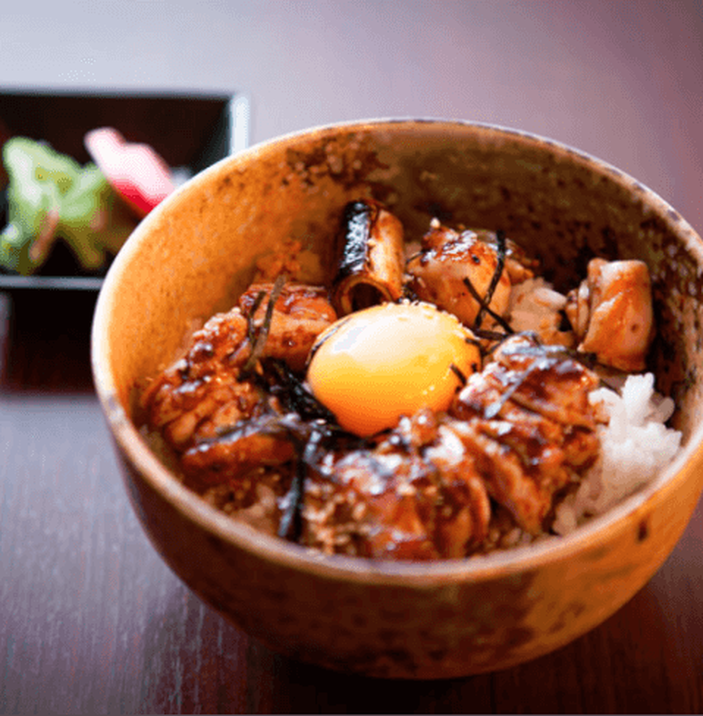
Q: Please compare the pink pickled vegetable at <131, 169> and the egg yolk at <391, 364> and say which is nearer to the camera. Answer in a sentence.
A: When the pink pickled vegetable at <131, 169> and the egg yolk at <391, 364> are compared by distance to the camera, the closer is the egg yolk.
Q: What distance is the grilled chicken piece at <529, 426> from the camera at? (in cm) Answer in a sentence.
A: The camera is separated from the grilled chicken piece at <529, 426> by 25.5 centimeters.
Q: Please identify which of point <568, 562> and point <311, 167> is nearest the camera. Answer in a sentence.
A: The nearer to the camera, of point <568, 562> and point <311, 167>, is point <568, 562>.
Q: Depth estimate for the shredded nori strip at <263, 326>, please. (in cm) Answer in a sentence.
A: The depth of the shredded nori strip at <263, 326> is 29.0 centimeters.
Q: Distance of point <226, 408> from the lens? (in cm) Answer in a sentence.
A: Relative to the camera, point <226, 408> sits at a depth of 27.3 centimeters.
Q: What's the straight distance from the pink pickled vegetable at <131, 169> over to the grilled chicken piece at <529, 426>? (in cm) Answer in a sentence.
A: Between the pink pickled vegetable at <131, 169> and the grilled chicken piece at <529, 426>, the distance is 18.7 centimeters.
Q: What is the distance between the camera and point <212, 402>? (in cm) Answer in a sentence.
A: Point <212, 402> sits 27.4 centimeters from the camera.
